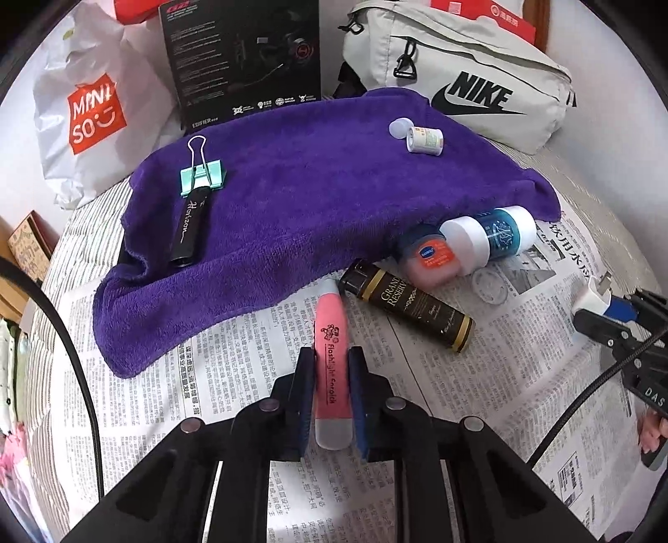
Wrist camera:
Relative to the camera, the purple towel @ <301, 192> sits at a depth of 18.9 centimeters.
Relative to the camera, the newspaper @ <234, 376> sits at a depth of 12.2 centimeters.
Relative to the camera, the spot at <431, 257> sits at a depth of 13.5 centimeters.
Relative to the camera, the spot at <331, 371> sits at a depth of 10.9 centimeters.
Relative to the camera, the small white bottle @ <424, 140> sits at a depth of 20.4 centimeters.
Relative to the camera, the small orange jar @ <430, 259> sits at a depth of 13.5 centimeters.
